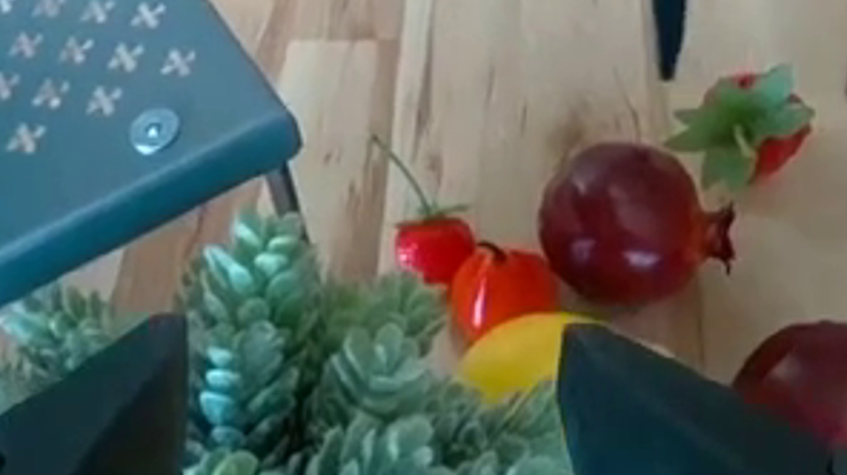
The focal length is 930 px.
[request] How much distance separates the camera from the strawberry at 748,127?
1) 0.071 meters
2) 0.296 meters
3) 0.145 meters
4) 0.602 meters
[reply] 2
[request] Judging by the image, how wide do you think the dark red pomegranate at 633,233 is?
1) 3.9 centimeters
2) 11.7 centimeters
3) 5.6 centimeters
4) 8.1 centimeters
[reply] 3
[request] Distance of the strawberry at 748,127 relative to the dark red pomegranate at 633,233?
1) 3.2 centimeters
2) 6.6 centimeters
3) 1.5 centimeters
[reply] 2
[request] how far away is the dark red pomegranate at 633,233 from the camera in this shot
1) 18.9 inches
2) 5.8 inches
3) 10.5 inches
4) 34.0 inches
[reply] 3
